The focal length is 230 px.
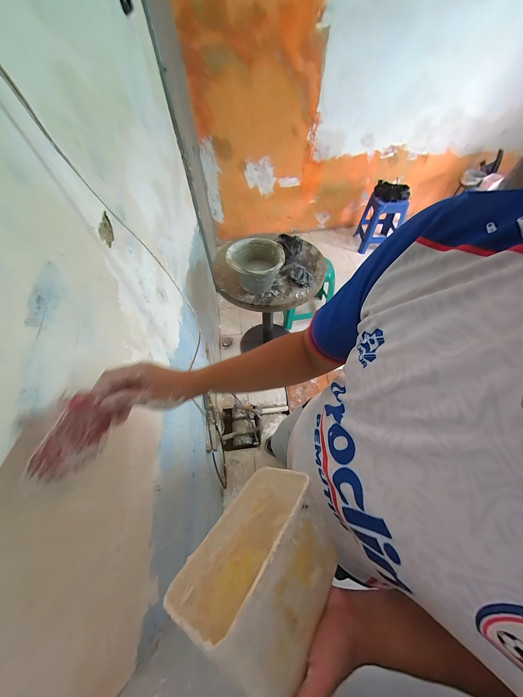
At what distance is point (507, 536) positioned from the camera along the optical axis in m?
0.143

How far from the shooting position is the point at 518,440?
0.459ft

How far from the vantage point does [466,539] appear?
162mm

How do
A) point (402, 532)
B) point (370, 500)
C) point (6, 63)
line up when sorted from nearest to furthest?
point (402, 532), point (370, 500), point (6, 63)

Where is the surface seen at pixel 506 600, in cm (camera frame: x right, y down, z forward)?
(15.5, 15.9, 14.6)

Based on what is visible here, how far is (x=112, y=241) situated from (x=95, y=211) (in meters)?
0.064

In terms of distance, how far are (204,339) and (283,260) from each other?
3.597 feet

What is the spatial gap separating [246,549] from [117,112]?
38.52 inches

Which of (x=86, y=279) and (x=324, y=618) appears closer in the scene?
(x=324, y=618)

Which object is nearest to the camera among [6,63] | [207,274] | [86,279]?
[86,279]

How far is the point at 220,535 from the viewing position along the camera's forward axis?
0.316m

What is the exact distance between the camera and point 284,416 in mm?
1526

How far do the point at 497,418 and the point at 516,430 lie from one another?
1.0cm

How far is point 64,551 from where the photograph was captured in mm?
291

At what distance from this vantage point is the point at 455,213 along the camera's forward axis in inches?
7.93

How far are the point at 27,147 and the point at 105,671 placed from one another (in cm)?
74.9

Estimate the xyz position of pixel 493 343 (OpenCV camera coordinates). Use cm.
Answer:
(15.5, -0.3, 15.4)

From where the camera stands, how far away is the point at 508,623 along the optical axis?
14.8 centimetres

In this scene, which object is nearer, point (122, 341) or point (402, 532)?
point (402, 532)

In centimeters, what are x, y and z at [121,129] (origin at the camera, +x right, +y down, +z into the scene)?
(-38.4, -60.0, 63.4)

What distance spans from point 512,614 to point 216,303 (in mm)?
1859

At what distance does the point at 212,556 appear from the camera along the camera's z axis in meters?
0.300

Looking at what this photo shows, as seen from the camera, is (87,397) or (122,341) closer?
(87,397)
